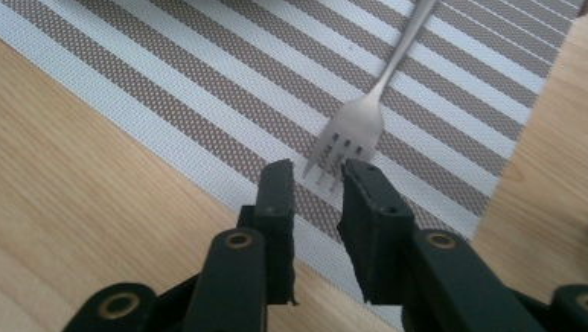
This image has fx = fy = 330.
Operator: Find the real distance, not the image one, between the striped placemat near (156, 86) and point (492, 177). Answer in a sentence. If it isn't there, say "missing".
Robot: From the striped placemat near (156, 86) to point (492, 177) it is 16.0 cm.
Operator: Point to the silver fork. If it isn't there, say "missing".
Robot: (355, 127)
